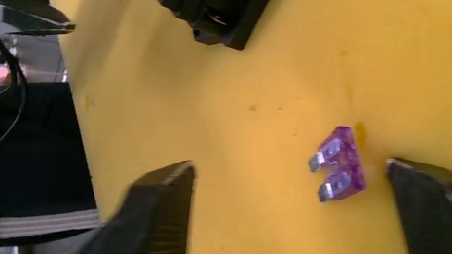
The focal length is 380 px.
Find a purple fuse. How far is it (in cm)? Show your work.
Pixel: (337, 155)
Edge pixels: (328, 139), (345, 198)
Size in the image = sqrt((345 - 328)^2 + (198 - 139)^2) = 61 px
Actual size: about 1.7 cm
Distance = focal length * actual size / size in the image = 380 * 1.7 / 61 = 10.6 cm
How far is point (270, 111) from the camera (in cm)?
13.5
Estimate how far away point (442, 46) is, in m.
0.090
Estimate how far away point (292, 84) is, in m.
0.128
